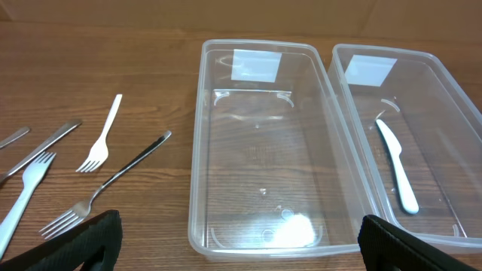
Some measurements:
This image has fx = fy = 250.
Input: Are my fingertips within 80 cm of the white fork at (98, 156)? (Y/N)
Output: Y
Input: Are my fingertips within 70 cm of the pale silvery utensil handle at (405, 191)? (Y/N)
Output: Y
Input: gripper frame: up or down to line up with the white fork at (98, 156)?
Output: down
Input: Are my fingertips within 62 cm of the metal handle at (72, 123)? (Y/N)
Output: Y
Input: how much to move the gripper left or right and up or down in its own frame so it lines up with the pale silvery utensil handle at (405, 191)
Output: 24.2 cm right; 15.8 cm down
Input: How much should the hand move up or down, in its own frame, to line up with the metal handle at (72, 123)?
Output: 8.0 cm down
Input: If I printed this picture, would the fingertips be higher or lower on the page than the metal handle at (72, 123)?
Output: lower
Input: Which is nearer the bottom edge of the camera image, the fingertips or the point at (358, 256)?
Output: the point at (358, 256)
